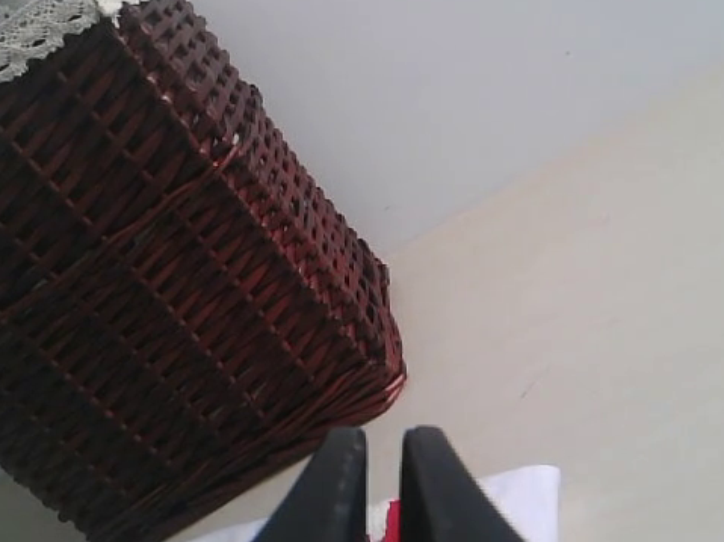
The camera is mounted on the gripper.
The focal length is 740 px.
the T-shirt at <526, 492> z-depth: 35.5 cm.
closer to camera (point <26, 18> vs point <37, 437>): Point <26, 18>.
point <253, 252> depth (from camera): 47.7 cm.
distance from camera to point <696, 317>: 41.3 cm.
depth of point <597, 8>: 61.9 cm.
